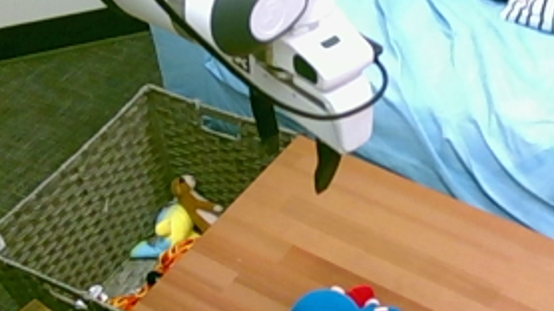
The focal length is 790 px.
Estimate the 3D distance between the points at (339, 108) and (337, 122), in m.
0.025
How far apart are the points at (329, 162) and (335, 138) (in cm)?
6.9
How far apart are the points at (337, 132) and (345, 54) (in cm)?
8.1
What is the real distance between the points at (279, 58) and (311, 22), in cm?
4.6
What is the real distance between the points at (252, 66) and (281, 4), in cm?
20.0
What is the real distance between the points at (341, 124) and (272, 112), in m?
0.157
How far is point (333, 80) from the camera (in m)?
0.721
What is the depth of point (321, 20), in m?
0.730
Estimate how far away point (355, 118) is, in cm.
75.9
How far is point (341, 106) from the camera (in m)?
0.740
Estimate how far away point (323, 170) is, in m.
0.855
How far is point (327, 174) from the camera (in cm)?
87.1
